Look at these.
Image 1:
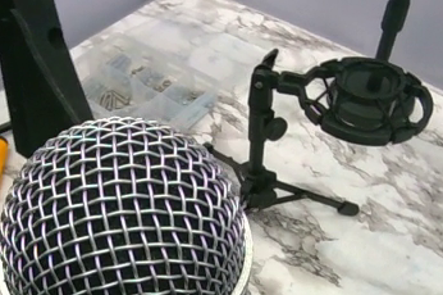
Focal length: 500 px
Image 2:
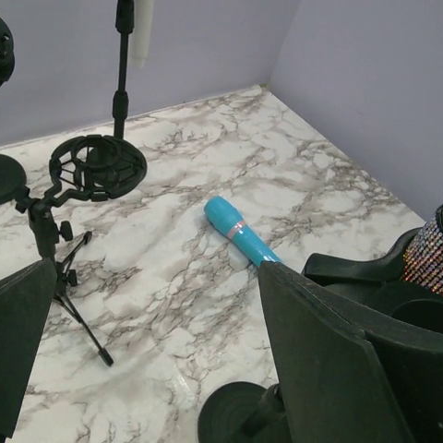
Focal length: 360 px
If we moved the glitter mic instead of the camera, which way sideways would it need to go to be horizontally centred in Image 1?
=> Right.
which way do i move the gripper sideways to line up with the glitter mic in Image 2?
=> Right.
